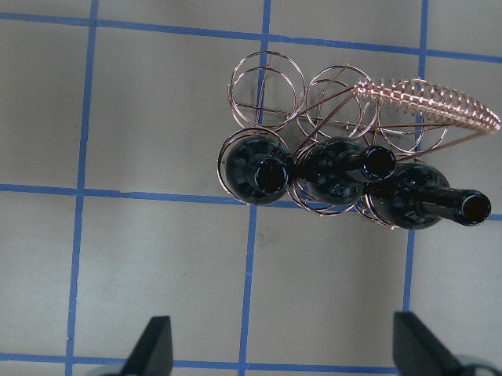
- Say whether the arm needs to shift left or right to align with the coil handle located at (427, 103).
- Right!
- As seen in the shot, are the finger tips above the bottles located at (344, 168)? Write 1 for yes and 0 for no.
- 0.
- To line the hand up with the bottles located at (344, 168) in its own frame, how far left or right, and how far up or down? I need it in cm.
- Move the gripper 7.1 centimeters right and 6.1 centimeters up.
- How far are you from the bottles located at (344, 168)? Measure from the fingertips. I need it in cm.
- My estimate: 19.8 centimeters.
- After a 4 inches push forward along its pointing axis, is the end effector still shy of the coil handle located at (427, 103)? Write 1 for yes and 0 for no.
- 0
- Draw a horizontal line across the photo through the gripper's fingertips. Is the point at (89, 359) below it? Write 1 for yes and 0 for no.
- 1.
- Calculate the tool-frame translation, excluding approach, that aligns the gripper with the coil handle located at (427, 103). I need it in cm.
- You'd move 8.8 centimeters right and 10.3 centimeters up.
